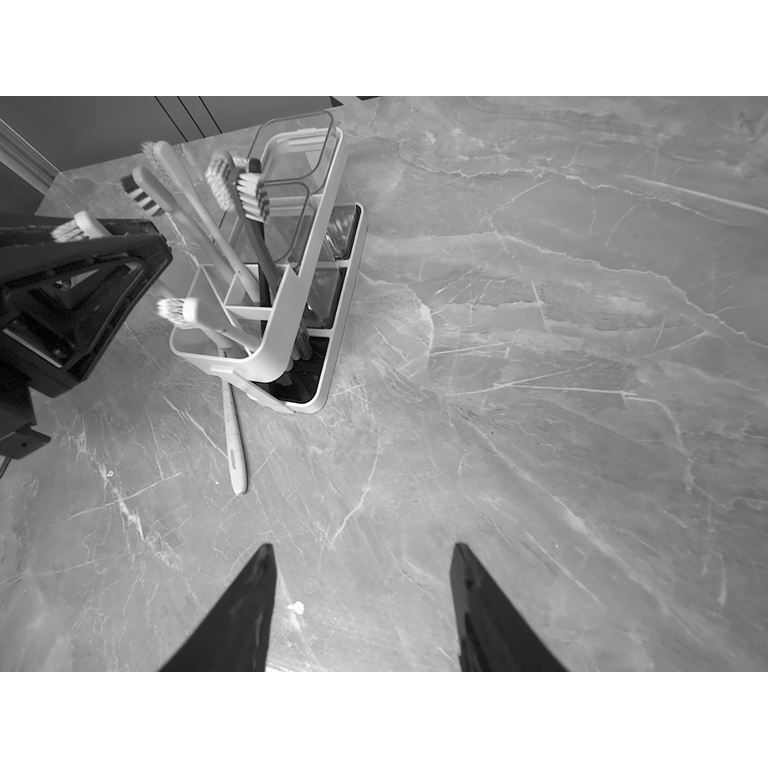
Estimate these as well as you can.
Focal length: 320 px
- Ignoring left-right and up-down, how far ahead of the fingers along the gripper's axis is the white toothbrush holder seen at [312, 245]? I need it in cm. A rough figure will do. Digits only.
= 21
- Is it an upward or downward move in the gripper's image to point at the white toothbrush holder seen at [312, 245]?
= up
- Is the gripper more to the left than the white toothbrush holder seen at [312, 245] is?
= No.
